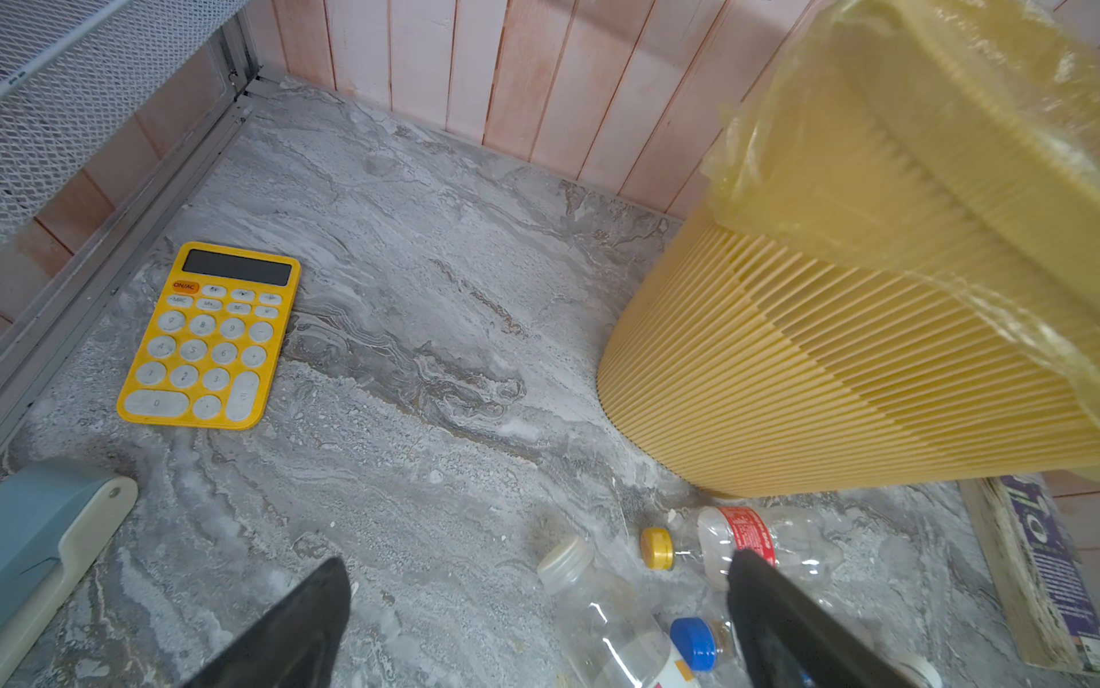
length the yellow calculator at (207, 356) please About 0.139 m.
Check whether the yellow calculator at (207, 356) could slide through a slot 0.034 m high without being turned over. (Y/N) Y.
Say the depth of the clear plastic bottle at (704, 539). About 0.329 m.
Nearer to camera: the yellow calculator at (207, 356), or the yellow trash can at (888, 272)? The yellow trash can.
